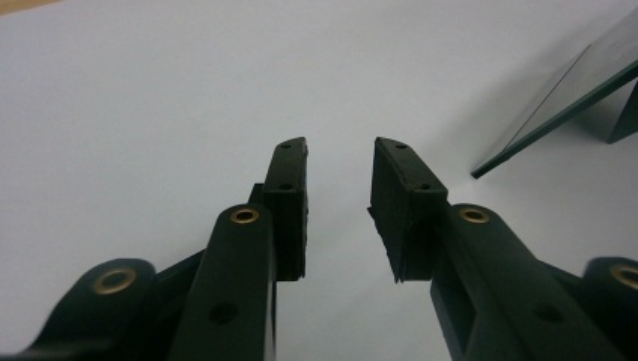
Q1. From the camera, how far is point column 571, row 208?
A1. 0.203m

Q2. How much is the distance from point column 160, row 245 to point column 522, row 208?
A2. 0.209m

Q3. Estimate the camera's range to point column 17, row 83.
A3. 0.220m

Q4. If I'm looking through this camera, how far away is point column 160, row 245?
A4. 0.166m

